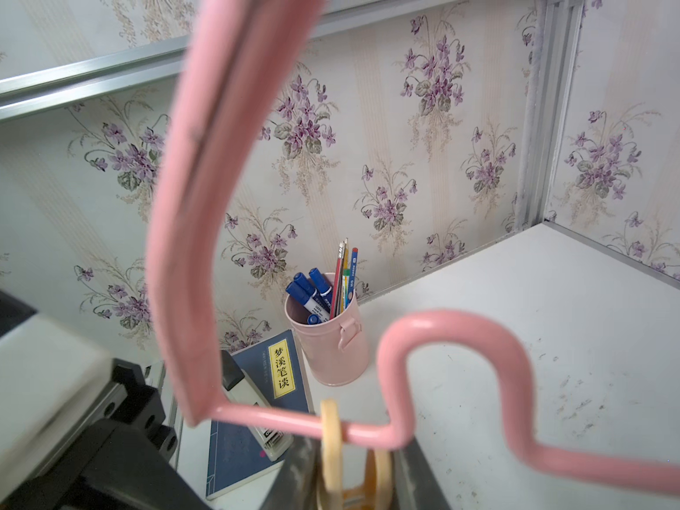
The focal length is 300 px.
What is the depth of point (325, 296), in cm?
41.2
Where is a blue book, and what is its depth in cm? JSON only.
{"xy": [238, 462], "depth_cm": 34.7}
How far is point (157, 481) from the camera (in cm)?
11.0
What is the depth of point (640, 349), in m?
0.361
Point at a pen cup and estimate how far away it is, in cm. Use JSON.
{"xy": [334, 343], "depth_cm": 36.5}
